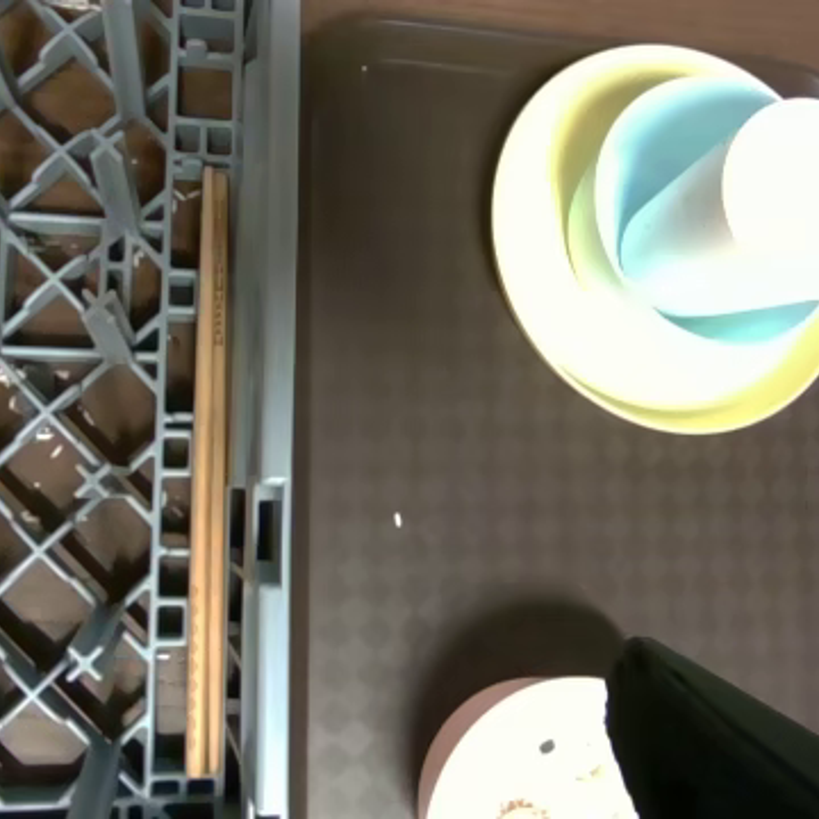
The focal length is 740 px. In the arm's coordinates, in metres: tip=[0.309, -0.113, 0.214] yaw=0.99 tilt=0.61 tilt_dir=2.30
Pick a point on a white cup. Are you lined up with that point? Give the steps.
White cup: at (767, 230)
Going straight down, the gripper lands at: (208, 564)
Gap right in the image ≈ 0.194 m
Gap up in the image ≈ 0.122 m
Image right, in the arm's axes = (cos(yaw), sin(yaw)) = (cos(0.99), sin(0.99)) = (0.549, 0.836)
Image up, in the arm's axes = (-sin(yaw), cos(yaw)) = (-0.836, 0.549)
Move = gap right × image right + gap up × image up = 0.194 × (0.549, 0.836) + 0.122 × (-0.836, 0.549) = (0.005, 0.229) m
Goal = tip + move = (0.309, -0.113) + (0.005, 0.229) = (0.314, 0.116) m
Length of the move = √(0.005² + 0.229²) = 0.229 m
Lined up (within 0.02 m)? 0.229 ≥ 0.02, so no
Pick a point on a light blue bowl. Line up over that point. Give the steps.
Light blue bowl: at (688, 114)
Going straight down, the gripper lands at: (208, 564)
Gap right in the image ≈ 0.199 m
Gap up in the image ≈ 0.191 m
Image right, in the arm's axes = (cos(yaw), sin(yaw)) = (cos(0.99), sin(0.99)) = (0.549, 0.836)
Image up, in the arm's axes = (-sin(yaw), cos(yaw)) = (-0.836, 0.549)
Move = gap right × image right + gap up × image up = 0.199 × (0.549, 0.836) + 0.191 × (-0.836, 0.549) = (-0.050, 0.271) m
Goal = tip + move = (0.309, -0.113) + (-0.050, 0.271) = (0.259, 0.158) m
Length of the move = √((-0.050)² + 0.271²) = 0.276 m
Already lined up (within 0.02 m)? 0.276 ≥ 0.02, so no
